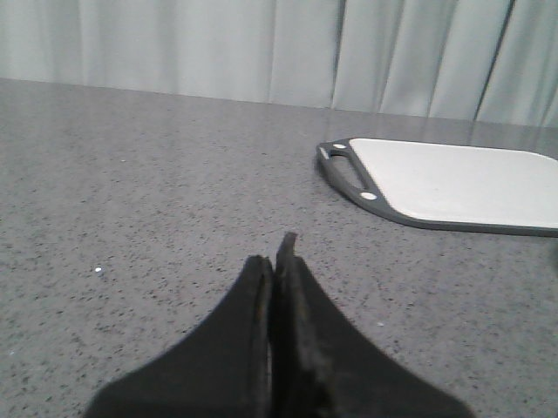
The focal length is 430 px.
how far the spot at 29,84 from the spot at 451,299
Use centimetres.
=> 70.0 cm
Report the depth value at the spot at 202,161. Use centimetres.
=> 48.6 cm
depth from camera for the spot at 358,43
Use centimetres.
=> 73.0 cm
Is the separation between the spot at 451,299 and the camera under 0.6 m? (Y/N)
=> Y
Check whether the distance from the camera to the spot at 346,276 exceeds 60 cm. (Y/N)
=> N
